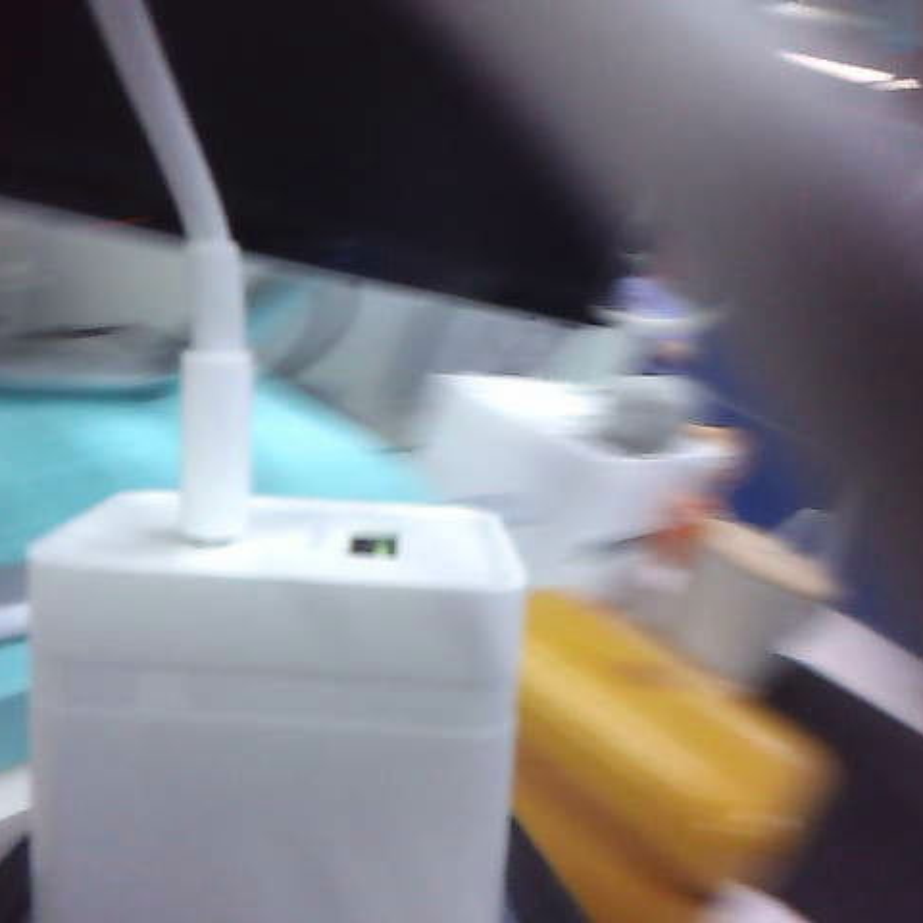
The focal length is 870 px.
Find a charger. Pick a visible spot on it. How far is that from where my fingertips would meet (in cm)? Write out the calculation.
Where the fingertips would meet: pixel (280, 813), depth ≈ 9.5 cm
Charger: pixel (272, 714), depth ≈ 7.1 cm
Forward = object depth − fingertip depth = 7.1 − 9.5 = -2.4 cm
Right of the fingertips ≈ 0.2 cm
Down from the fingertips ≈ -1.7 cm
Straight-line distance = √(forward² + right² + down²) = √((-2.4)² + 0.2² + (-1.7)²) = 2.9 cm
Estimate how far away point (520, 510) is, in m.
0.494
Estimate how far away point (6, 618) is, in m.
0.194
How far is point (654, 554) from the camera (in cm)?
59.7
